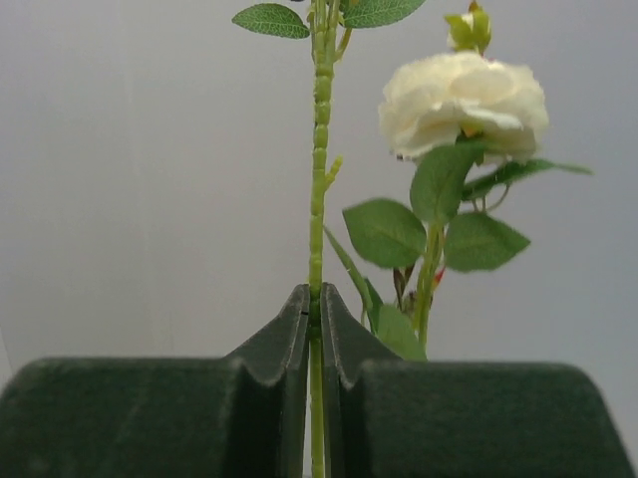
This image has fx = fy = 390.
[request] teleop check: sideways distance from claw to the cream-white bloom @ (444, 95)? A rough figure will do.
[reply] 5 cm right.
[request] With 13 cm more along my pointing direction, would I still be short of the cream-white bloom @ (444, 95)? Write 1 for yes and 0 for no.
[reply] 0
